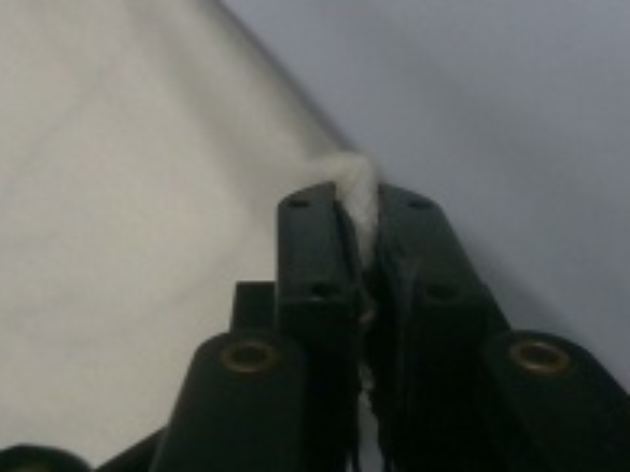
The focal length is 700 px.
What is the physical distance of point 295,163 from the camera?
10.9 cm

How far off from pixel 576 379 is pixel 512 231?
6.6cm

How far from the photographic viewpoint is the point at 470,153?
139mm

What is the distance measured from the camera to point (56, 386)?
95mm

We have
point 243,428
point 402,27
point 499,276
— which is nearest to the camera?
point 243,428

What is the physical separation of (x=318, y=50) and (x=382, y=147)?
0.028 metres

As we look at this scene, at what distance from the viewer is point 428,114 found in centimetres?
14.3

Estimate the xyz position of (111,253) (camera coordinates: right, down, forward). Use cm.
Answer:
(-3.1, 0.3, 10.5)

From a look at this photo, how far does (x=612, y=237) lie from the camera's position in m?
0.131

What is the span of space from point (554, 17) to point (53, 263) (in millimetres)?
114

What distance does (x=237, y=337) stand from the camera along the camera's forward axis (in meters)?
0.076

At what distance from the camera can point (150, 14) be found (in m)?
0.139

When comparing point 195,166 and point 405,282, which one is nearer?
point 405,282

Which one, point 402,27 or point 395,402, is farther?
point 402,27

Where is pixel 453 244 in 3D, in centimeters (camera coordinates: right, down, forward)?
(1.7, 0.1, 8.6)

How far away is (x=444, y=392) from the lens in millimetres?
77

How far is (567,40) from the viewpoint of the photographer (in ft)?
0.488

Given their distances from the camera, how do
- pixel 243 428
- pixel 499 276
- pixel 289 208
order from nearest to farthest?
pixel 243 428 → pixel 289 208 → pixel 499 276

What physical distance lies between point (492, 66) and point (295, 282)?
8.8 cm

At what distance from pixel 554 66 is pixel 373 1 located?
0.136 feet

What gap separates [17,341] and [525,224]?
0.295 feet

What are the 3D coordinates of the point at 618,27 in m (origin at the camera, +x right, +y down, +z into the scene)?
(0.064, -0.044, 0.150)

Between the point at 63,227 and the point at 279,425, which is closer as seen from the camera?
the point at 279,425
